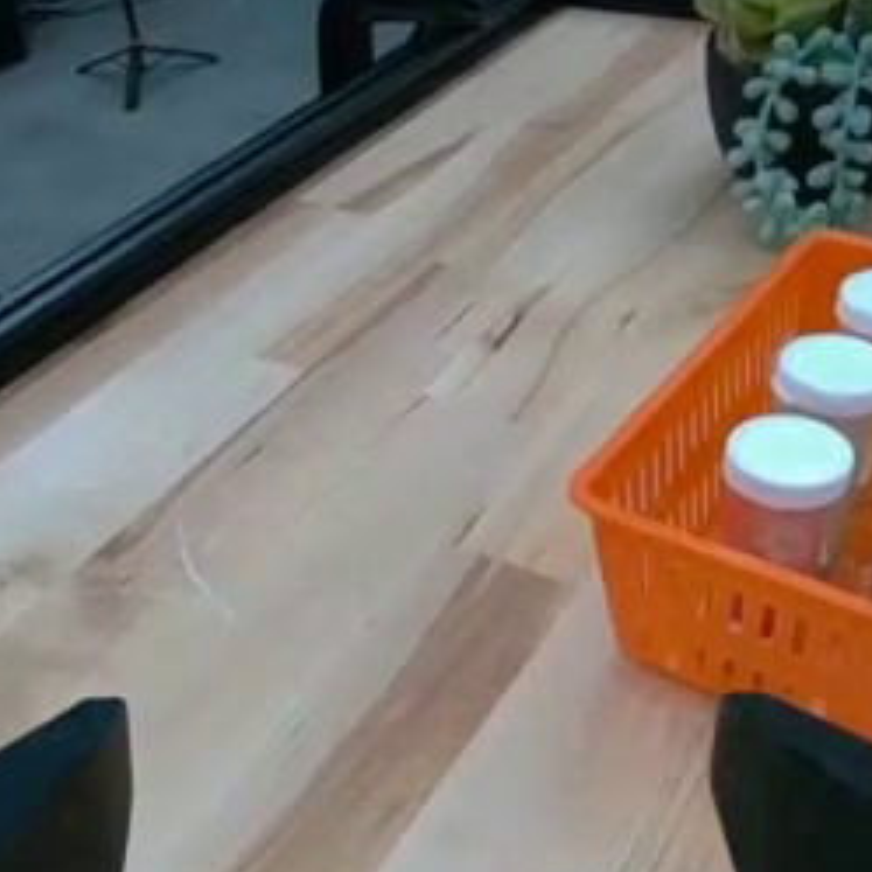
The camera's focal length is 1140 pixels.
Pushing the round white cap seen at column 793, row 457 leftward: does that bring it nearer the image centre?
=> Yes.
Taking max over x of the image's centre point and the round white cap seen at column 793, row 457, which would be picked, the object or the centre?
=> The object.
